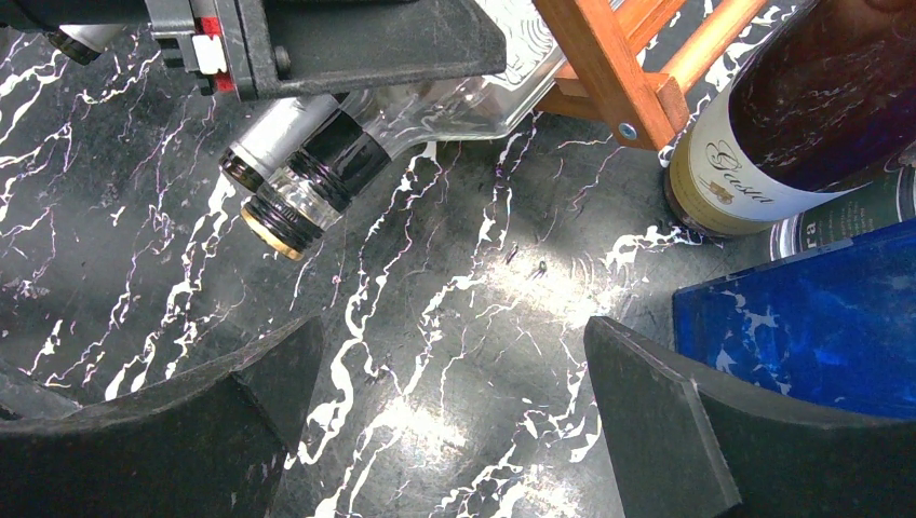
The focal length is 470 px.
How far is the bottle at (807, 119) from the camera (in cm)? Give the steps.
Real size ≈ 7.0 cm
Edge pixels: (749, 58), (867, 182)
Size in pixels = √((867 - 749)² + (182 - 58)²) = 171 px
Distance = focal length × real size / size in pixels = 470 × 7.0 / 171 = 19.2 cm
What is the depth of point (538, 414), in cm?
29.7
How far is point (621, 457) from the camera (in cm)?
11.7
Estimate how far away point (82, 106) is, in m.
0.373
